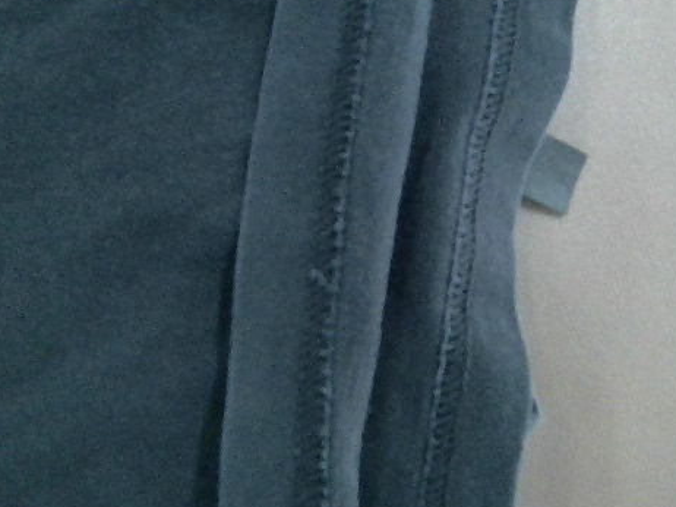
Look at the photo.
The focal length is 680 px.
> From the camera, how far is the stacked hems at (384, 286)?
about 14.5 cm
> does pixel (407, 254) sit further than 8 cm away from the lens
yes
> how far apart the stacked hems at (384, 286) and pixel (312, 68)
about 4.9 cm
> Distance of pixel (444, 485) from the lens?
about 14.2 cm
> Say the depth of pixel (312, 68).
about 14.4 cm
> For this image, is pixel (432, 506) less than 6 cm away from the camera?
no
> Does pixel (51, 255) fall at a range of less than 6.9 cm from the camera?
no
